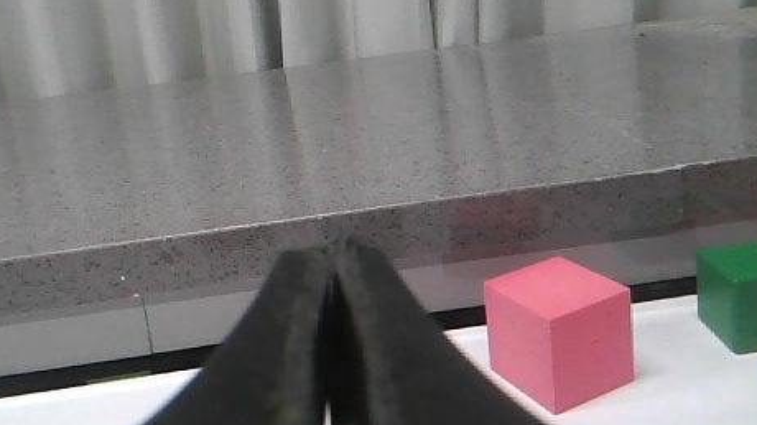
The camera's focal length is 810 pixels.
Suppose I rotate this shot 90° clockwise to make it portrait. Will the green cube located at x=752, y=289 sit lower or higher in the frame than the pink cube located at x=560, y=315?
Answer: lower
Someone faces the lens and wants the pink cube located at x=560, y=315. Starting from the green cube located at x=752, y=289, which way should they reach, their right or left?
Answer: right
